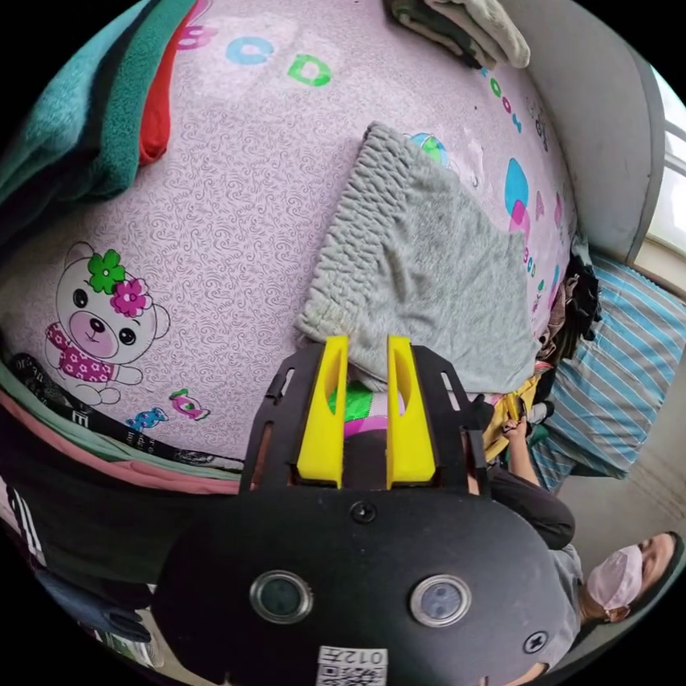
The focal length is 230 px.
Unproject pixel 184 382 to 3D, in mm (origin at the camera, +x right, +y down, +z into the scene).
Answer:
(-154, 38, 188)

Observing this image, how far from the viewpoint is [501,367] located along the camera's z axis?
642 millimetres

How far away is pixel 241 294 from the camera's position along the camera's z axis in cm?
19.0

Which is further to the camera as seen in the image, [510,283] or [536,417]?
[536,417]

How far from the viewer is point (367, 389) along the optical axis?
292 mm

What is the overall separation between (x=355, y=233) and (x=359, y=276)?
1.56 inches

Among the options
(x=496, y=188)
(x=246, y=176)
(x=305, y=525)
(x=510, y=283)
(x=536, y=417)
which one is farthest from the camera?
(x=536, y=417)

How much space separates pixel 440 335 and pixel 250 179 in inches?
12.97

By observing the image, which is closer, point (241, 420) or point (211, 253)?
point (211, 253)

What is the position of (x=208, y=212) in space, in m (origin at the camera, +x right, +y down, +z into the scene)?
(-0.112, -0.106, 0.149)

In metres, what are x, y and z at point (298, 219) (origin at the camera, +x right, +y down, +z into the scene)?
(-0.042, -0.113, 0.188)

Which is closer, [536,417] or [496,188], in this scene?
[496,188]

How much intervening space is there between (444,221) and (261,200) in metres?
0.191

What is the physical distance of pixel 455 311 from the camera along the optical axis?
13.90 inches

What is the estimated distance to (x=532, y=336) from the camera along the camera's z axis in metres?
0.795

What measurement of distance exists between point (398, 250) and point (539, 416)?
1693 millimetres

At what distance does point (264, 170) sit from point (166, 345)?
0.174 meters

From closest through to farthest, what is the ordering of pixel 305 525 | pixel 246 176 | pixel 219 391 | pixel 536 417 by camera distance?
pixel 305 525
pixel 246 176
pixel 219 391
pixel 536 417

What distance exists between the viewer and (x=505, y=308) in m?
0.496

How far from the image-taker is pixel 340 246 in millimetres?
183

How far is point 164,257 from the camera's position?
144 mm

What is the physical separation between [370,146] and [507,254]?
1.292ft

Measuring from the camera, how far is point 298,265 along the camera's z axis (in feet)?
0.678
